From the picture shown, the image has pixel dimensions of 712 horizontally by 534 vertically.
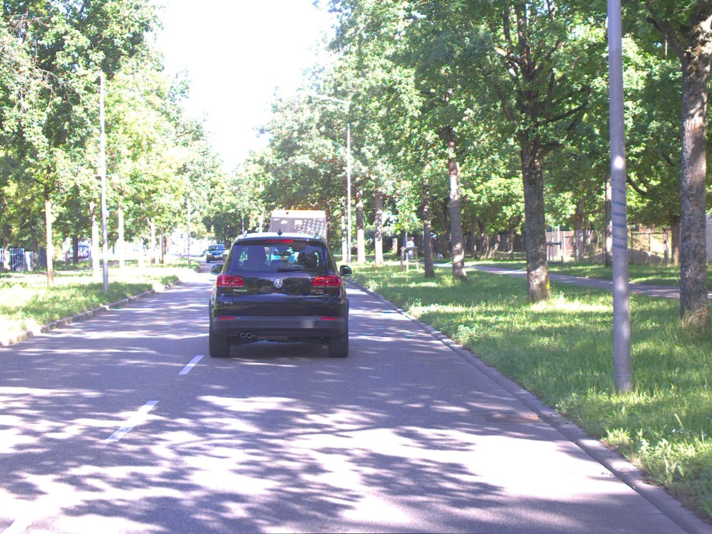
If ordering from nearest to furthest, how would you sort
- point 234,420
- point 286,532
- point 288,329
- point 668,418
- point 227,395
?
point 286,532 < point 668,418 < point 234,420 < point 227,395 < point 288,329

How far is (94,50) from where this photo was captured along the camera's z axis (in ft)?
114

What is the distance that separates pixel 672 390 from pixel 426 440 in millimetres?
3027

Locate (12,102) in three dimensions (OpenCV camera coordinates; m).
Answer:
(-8.03, -3.82, 35.70)

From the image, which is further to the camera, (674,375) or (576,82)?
(576,82)

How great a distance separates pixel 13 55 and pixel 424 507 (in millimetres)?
26540

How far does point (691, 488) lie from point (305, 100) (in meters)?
71.2

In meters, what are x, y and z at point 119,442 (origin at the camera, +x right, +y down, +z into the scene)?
(-1.82, 1.35, 11.79)

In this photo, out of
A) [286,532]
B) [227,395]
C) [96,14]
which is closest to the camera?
[286,532]

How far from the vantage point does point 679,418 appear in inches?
464

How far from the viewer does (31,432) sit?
41.7 feet

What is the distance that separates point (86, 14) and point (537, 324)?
53.4ft

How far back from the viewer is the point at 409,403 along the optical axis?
1469 centimetres

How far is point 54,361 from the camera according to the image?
2085 centimetres

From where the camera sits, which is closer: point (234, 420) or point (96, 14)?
point (234, 420)

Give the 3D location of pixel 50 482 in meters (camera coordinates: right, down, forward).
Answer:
(-2.00, 1.40, 9.96)

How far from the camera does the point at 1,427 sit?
13163mm

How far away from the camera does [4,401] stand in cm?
1553

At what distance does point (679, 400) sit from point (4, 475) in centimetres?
556

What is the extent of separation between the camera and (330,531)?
8218 millimetres

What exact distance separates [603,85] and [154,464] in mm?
19859

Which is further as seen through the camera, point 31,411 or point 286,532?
point 31,411

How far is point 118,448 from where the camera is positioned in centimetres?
1150
